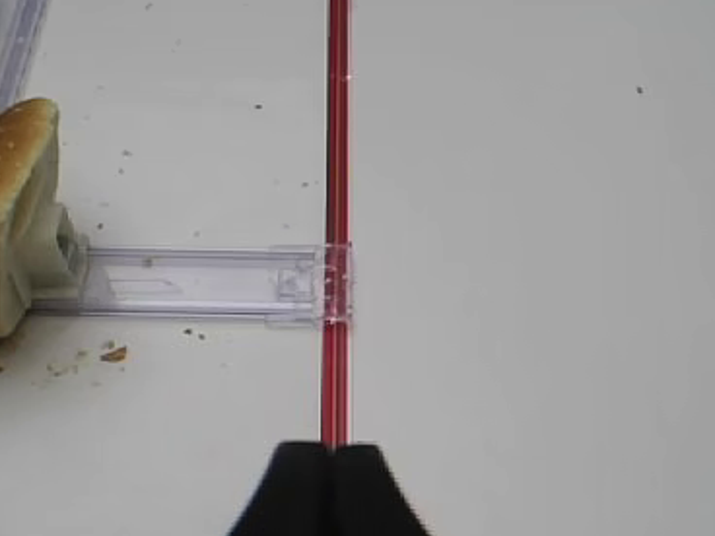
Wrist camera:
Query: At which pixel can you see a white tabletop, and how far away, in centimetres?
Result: [638, 208], 42.5 cm
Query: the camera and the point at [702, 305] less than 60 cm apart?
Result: Yes.
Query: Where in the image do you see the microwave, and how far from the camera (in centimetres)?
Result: The camera can't see the microwave from here.
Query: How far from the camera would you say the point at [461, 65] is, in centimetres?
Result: 47.6 cm.
